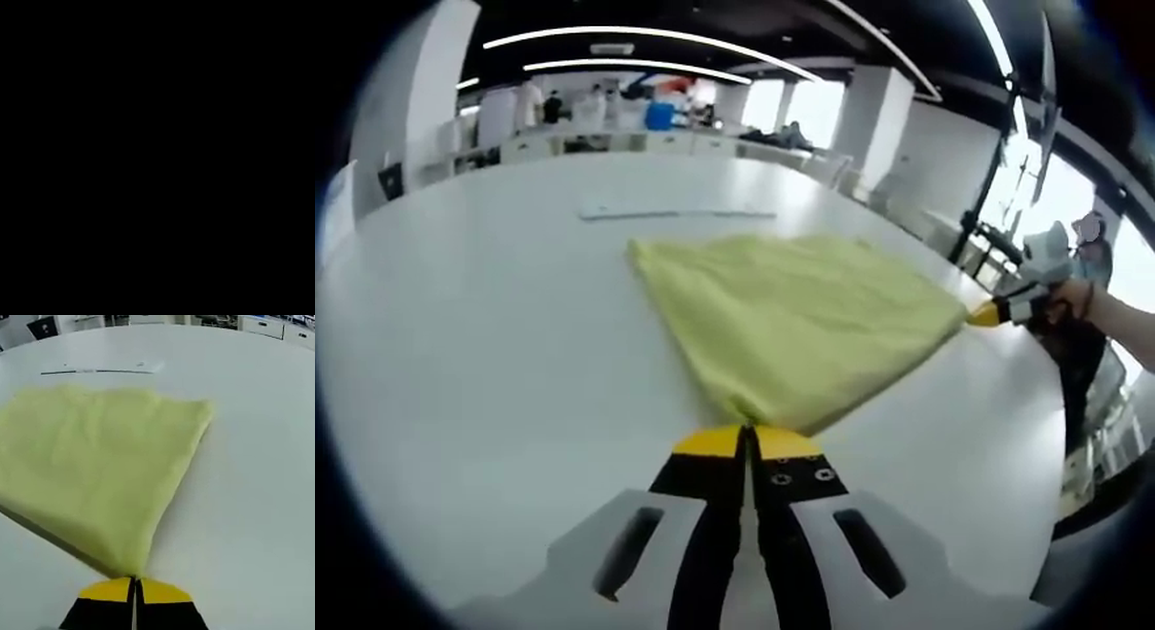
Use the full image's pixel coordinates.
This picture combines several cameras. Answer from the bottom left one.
Prompt: From the camera, how far is the spot at [58, 526]? (Unit: inches)
Response: I'd say 5.6 inches.

Prompt: i need the depth for the spot at [55, 421]
(Unit: inches)
Response: It's roughly 9.6 inches from the lens.

Prompt: closest to cam between the spot at [176, 445] and the spot at [166, 511]?
Response: Looks like the spot at [166, 511].

Prompt: Please compute the straight-line distance between the spot at [206, 400] and the spot at [58, 526]. (Unit: inches)
Response: Best guess: 9.0 inches.

Prompt: How much further from the lens than the spot at [206, 400] is the spot at [135, 330]? (Unit: inches)
Response: 17.5 inches, approximately.

Prompt: Would you say the broad white worktop at [288, 521] lies more than 8 inches from where the camera is? Return a boolean.
Response: false

Prompt: How far off is the broad white worktop at [288, 521] from the spot at [233, 441]? (Unit: inches)
Response: Straight line: 3.8 inches.

Prompt: Along the viewing direction, how far away is the spot at [233, 441]? (Unit: inches)
Response: 8.2 inches, roughly.

